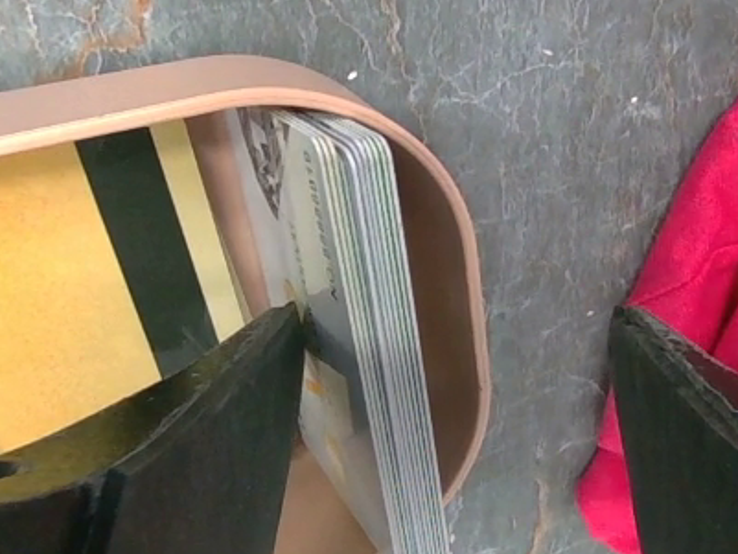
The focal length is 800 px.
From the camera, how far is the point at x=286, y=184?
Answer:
It's roughly 13.4 centimetres from the lens.
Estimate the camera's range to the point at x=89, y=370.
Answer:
Roughly 16.3 centimetres.
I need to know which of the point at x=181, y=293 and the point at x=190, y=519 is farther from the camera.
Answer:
The point at x=181, y=293 is further away.
